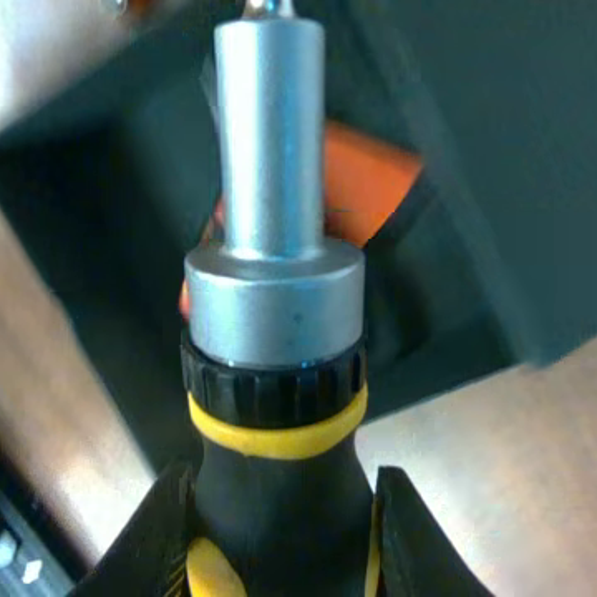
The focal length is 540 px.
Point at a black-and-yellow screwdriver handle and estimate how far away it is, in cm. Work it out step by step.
Location: (282, 496)
Edge pixels: (200, 470), (360, 464)
Size in the image = sqrt((360 - 200)^2 + (470 - 464)^2) = 160 px
Actual size ≈ 2.4 cm
Distance = focal length * actual size / size in the image = 540 * 2.4 / 160 = 8.1 cm
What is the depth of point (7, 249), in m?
0.353
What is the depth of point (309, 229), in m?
0.070
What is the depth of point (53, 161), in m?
0.306
